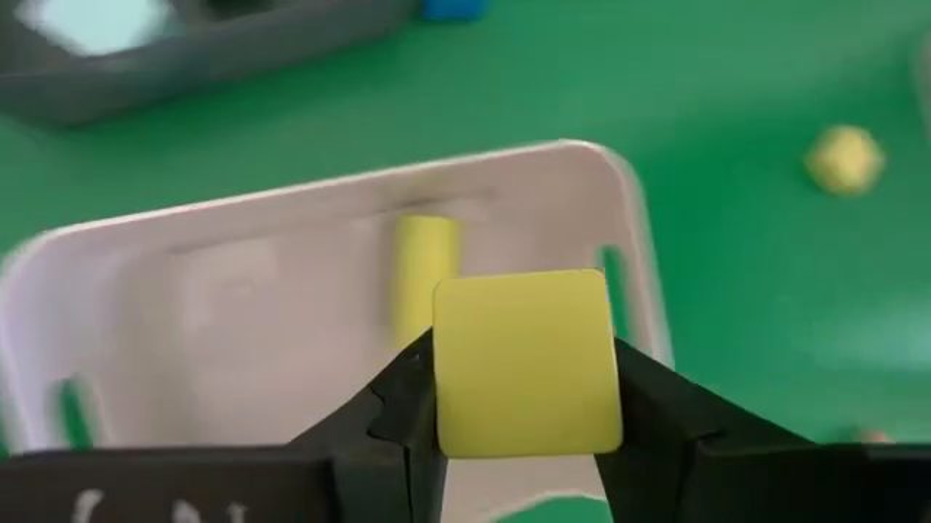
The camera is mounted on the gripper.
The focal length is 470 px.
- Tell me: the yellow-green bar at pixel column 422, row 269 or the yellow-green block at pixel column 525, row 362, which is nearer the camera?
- the yellow-green block
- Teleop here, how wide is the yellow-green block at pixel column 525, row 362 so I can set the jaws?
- 30 mm
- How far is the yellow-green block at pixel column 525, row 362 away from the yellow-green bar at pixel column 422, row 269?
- 131 mm
